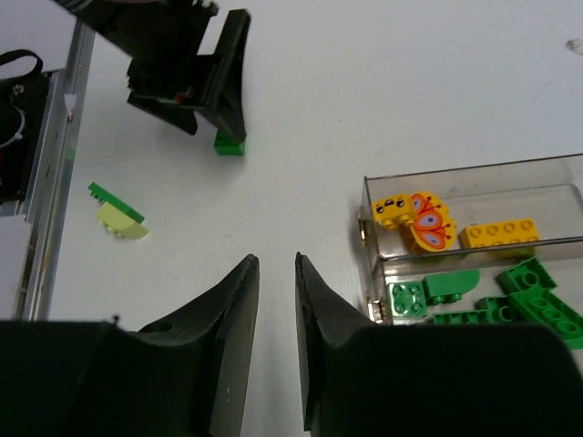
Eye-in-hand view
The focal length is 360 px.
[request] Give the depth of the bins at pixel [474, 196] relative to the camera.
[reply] Roughly 37.7 centimetres.
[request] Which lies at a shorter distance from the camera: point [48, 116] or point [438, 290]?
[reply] Going with point [438, 290].
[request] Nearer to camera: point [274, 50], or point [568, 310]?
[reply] I'd say point [568, 310].
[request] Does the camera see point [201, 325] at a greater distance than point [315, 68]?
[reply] nope
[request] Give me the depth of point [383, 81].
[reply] About 44.8 centimetres.
